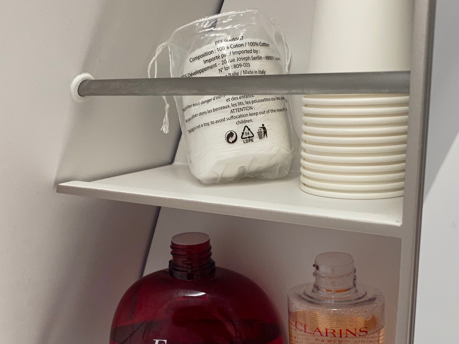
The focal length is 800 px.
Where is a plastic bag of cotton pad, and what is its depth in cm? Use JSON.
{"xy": [231, 118], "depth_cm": 53.9}
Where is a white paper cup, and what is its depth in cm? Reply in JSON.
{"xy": [363, 8], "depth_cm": 48.7}
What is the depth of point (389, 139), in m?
0.48
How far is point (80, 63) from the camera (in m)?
0.56
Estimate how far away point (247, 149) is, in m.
0.54
